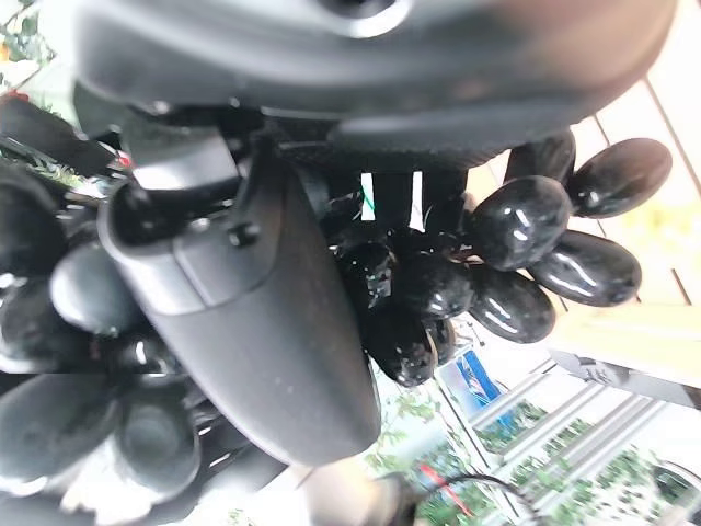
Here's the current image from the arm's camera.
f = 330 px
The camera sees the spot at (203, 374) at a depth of 8.0 centimetres.
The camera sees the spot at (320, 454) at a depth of 10.4 centimetres.
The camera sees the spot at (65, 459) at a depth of 9.8 centimetres.
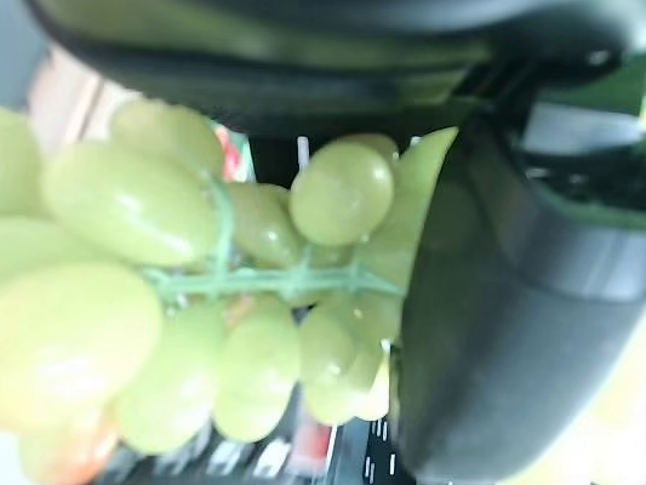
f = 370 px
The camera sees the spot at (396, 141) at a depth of 9.9 centimetres.
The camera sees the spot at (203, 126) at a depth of 8.7 centimetres.
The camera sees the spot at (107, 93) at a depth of 47.4 centimetres.
